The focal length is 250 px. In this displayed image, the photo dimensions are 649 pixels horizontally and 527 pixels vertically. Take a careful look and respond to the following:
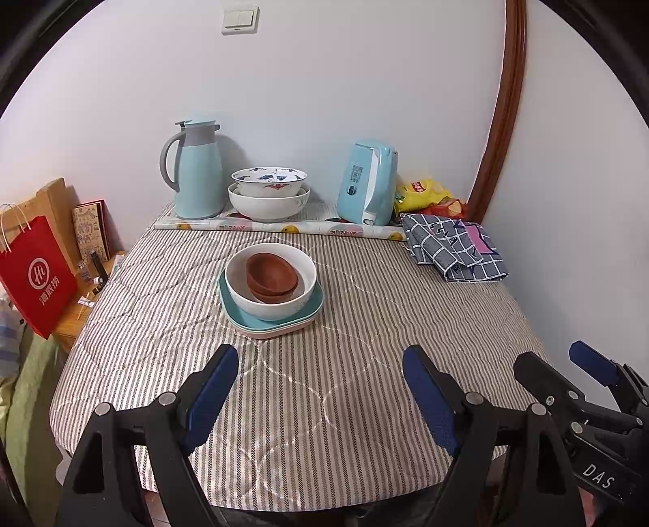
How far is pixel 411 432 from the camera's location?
9.78 inches

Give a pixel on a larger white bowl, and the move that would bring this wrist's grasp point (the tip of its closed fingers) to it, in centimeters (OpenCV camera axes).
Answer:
(268,202), offset (-10.7, -19.7, 35.7)

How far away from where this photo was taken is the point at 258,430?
0.764 ft

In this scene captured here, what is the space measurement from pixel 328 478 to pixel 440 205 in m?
0.66

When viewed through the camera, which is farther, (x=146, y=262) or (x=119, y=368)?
(x=146, y=262)

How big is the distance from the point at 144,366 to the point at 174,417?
278 mm

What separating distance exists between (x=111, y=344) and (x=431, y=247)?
60.9 cm

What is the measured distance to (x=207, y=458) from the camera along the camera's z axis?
195 millimetres

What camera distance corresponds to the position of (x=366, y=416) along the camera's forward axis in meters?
0.26

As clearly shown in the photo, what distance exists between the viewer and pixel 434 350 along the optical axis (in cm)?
34.5

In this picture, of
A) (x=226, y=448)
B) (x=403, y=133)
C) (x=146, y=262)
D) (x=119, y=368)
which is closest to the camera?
(x=226, y=448)

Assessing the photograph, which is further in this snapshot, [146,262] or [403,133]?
[403,133]

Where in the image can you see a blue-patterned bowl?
(269, 181)

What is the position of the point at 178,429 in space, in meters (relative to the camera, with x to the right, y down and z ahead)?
(-0.046, 0.048, 0.061)

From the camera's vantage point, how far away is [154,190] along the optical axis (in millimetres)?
598

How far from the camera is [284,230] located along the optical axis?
53.0 centimetres

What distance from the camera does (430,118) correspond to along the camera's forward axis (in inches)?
22.08

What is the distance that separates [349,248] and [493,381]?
0.39 metres

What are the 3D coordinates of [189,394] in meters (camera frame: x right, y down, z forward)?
(-0.047, 0.040, 0.074)
